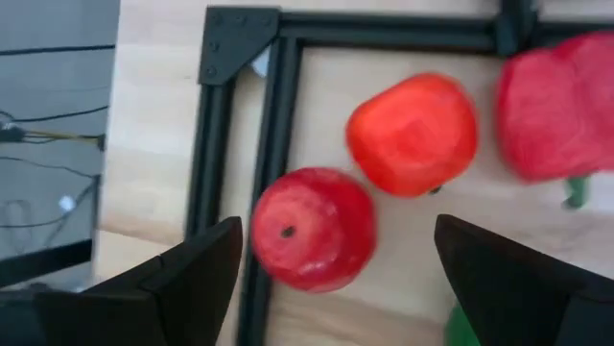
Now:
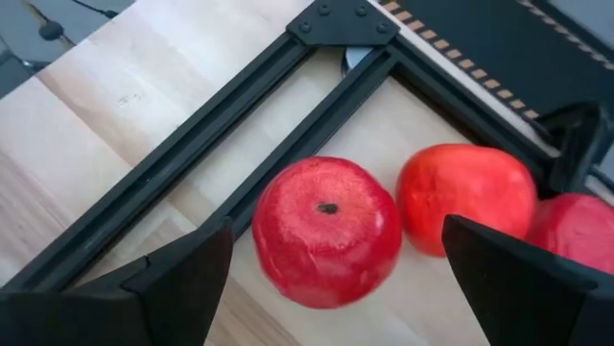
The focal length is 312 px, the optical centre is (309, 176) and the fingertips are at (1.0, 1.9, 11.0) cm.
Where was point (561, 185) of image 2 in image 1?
[511, 42]
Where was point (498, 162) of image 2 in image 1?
[411, 96]
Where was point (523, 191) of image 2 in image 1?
[443, 106]
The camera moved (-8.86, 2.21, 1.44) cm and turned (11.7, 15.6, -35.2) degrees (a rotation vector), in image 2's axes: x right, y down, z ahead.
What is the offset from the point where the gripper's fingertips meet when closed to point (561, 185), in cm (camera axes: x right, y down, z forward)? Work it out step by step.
In image 1: (511, 42)
Lens distortion: small
Without the rotation = (511, 42) rotated by (-11.7, -15.6, 35.2) degrees = (422, 215)
Shift in x = 422 − 561 = -139 px
Pixels from centre = 422 − 309 = 113 px
Depth = (focal length × move right − pixels from centre × move ahead) ÷ shift = (312 × (-8.86) − 113 × 1.44) ÷ (-139) = (-2764.32 − 162.72) ÷ (-139) = -2927.04 ÷ (-139) = 21.1 cm
Right of the camera ≈ 17.3 cm
Down from the camera ≈ 0.6 cm
From the fingertips = (right, down, depth) − fingertips = (17.3, 0.6, 21.1) − (1.0, 1.9, 11.0) = (16.3, -1.3, 10.1) cm
Between the fingers? no
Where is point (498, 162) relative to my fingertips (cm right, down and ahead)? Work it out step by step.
In image 1: (411, 96)
Lens distortion: small
Without the rotation = (411, 96) rotated by (-11.7, -15.6, 35.2) degrees = (333, 204)
Shift in x = 333 − 498 = -165 px
Pixels from centre = 333 − 309 = 24 px
Depth = (focal length × move right − pixels from centre × move ahead) ÷ shift = (312 × (-8.86) − 24 × 1.44) ÷ (-165) = (-2764.32 − 34.56) ÷ (-165) = -2798.88 ÷ (-165) = 17.0 cm
Right of the camera = (x − centre x) × depth ÷ focal length = (498 − 309) × 17.0 ÷ 312 = 10.3 cm
Down from the camera = (y − centre y) × depth ÷ focal length = (162 − 176) × 17.0 ÷ 312 = -0.8 cm
From the fingertips = (right, down, depth) − fingertips = (10.3, -0.8, 17.0) − (1.0, 1.9, 11.0) = (9.3, -2.7, 6.0) cm
Between the fingers? no
